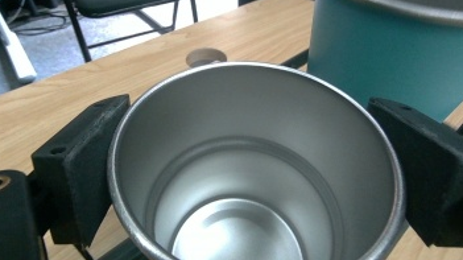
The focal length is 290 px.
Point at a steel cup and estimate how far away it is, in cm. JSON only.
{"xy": [257, 162], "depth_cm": 11.4}
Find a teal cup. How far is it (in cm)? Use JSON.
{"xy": [402, 29], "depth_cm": 9.3}
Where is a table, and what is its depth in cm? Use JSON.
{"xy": [20, 116], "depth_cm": 27.5}
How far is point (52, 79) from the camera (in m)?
0.32
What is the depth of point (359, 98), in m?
0.12
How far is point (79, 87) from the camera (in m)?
0.31
